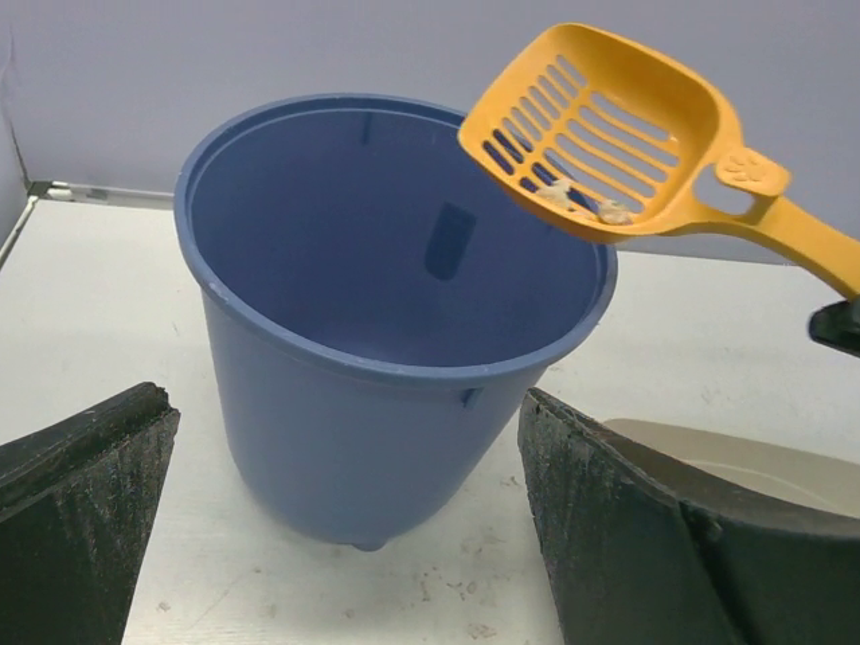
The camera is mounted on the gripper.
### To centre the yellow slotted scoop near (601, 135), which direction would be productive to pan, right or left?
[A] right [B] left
A

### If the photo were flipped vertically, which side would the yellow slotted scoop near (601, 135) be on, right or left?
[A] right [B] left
A

